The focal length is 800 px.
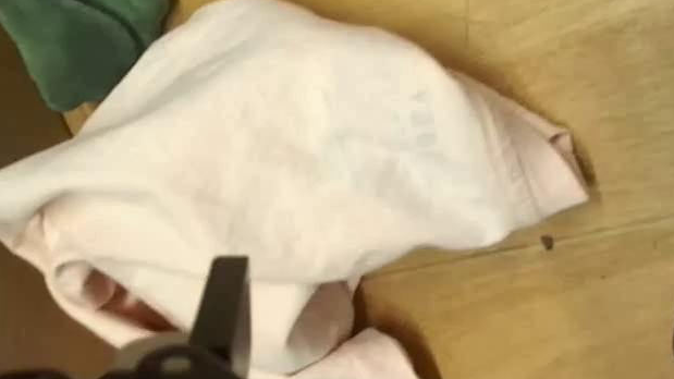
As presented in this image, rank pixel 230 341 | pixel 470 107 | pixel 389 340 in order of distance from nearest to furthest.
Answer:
1. pixel 230 341
2. pixel 470 107
3. pixel 389 340

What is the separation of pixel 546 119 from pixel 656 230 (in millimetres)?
57

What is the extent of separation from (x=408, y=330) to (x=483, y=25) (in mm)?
145

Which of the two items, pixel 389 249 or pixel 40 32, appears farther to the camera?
pixel 40 32

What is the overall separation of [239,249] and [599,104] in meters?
0.141

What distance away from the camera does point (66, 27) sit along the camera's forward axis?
1.212 feet

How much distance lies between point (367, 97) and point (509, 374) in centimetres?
14.7

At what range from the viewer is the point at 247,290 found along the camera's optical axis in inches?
5.68

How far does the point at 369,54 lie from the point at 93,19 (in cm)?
15.8

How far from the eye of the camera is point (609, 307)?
315 millimetres

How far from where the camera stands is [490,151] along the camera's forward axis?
0.906ft

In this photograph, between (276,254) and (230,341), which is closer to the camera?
(230,341)

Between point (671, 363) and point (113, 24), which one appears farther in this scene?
point (113, 24)

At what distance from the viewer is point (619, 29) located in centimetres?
27.8

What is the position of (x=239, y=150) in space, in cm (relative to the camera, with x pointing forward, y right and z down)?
(28.6, -3.5, -1.4)

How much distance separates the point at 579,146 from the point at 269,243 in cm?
12.1

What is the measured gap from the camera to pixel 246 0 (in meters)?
0.327

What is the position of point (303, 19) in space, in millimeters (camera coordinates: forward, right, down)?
(296, -13, -64)

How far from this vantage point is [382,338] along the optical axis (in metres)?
0.351

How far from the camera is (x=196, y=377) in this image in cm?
11.2

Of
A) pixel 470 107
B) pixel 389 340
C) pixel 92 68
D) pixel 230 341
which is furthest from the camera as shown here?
pixel 92 68

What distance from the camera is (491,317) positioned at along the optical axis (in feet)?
1.129

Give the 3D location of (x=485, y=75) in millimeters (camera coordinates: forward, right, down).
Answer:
(309, 57, -44)
